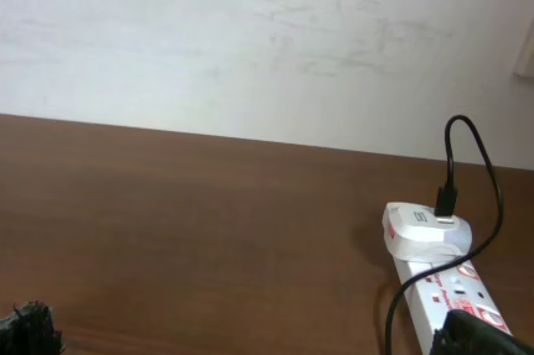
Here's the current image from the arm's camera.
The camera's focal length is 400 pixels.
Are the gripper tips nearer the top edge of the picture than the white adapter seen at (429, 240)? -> No.
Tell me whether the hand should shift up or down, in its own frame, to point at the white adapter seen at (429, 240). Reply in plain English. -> Go down.
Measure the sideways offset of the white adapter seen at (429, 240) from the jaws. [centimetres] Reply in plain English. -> Should be 15.3 centimeters right.
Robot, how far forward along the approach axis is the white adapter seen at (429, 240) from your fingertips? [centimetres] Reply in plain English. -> 22.2 centimeters.
